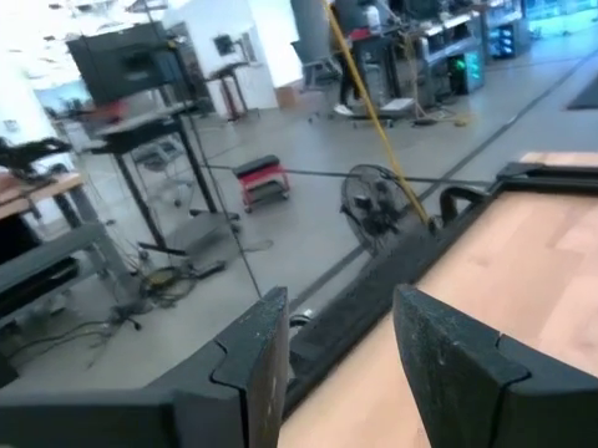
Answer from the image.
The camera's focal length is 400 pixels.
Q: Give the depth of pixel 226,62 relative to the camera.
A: 230.2 in
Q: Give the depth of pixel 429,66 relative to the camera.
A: 178.6 in
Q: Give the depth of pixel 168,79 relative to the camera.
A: 98.2 in
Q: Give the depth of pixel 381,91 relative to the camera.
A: 194.6 in
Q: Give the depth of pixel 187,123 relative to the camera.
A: 140.7 in
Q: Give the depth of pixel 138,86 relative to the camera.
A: 93.6 in
